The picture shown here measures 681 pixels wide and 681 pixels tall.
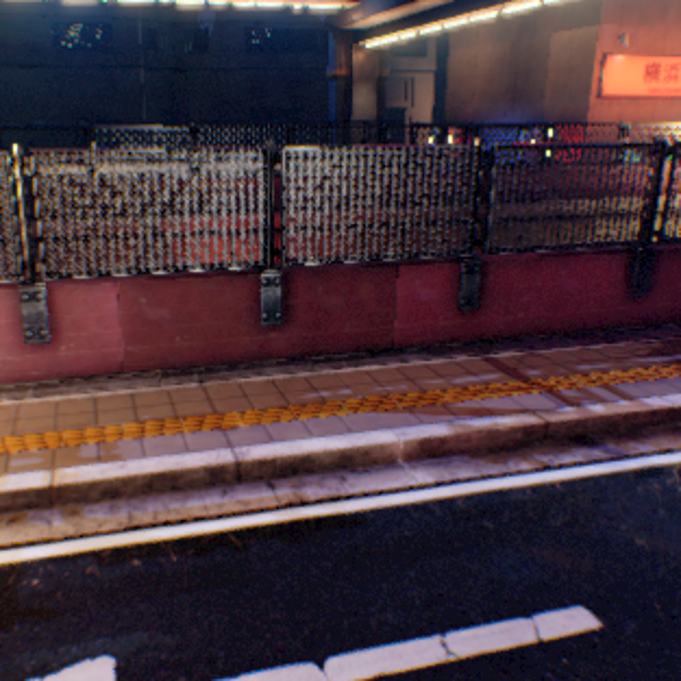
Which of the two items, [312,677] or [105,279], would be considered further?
[105,279]

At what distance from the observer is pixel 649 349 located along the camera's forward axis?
8.40 metres

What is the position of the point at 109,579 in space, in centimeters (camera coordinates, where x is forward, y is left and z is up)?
(424, 146, -150)

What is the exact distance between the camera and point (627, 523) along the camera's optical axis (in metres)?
5.19

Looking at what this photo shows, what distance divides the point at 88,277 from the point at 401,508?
11.7 ft

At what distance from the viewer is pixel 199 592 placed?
417 cm

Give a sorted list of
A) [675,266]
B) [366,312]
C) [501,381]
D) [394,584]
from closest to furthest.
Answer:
[394,584] → [501,381] → [366,312] → [675,266]

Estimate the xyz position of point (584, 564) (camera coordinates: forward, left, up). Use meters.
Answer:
(4.68, -1.54, -1.44)

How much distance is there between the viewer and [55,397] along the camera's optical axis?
6.42 meters

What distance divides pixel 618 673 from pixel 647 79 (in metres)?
31.0

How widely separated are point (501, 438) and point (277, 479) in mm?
2017

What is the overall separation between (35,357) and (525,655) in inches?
200

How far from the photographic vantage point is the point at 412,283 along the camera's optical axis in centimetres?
785

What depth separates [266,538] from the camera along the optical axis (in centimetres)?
476

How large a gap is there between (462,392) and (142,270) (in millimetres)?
3311

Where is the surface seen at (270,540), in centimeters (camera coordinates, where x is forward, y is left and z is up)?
(474, 50, -137)

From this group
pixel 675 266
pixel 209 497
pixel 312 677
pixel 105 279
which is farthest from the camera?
pixel 675 266

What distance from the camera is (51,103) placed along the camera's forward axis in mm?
43827

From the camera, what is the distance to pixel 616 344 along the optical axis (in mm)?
8522

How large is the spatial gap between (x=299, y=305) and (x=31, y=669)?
460cm

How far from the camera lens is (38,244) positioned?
52.5 feet

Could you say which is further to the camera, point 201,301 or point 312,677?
point 201,301
